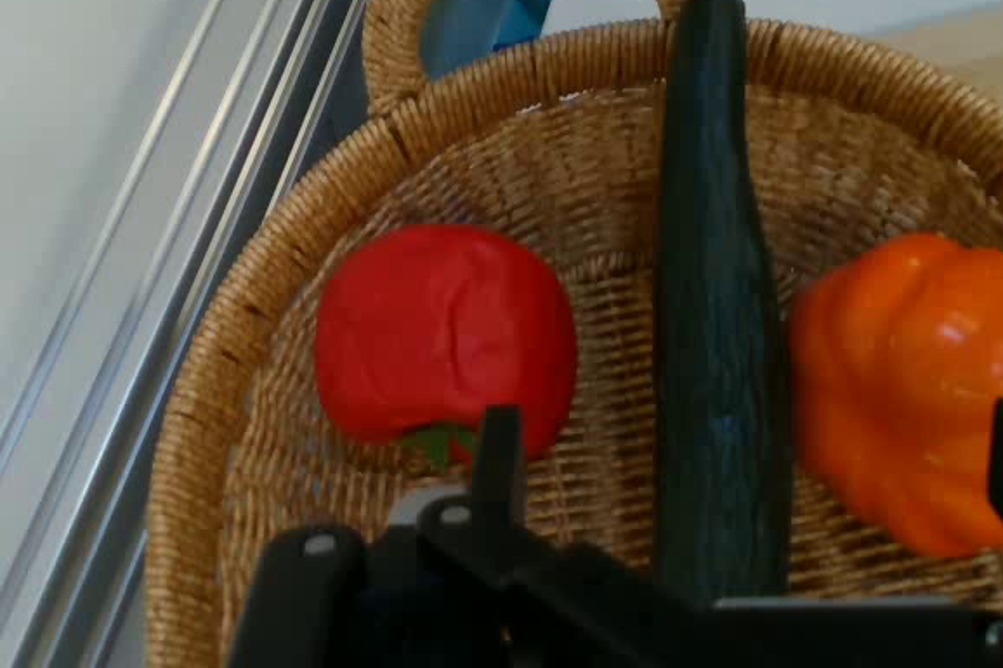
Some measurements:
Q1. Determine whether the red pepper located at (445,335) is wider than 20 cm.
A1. no

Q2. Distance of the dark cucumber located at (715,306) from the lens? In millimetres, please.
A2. Roughly 264 mm.

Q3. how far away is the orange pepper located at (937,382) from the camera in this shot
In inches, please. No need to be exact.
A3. Roughly 9 in from the viewpoint.

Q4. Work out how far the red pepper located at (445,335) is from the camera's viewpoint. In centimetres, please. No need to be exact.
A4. Depth: 28 cm.

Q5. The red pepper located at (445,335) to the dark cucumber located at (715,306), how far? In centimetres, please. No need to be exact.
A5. It comes to 7 cm.

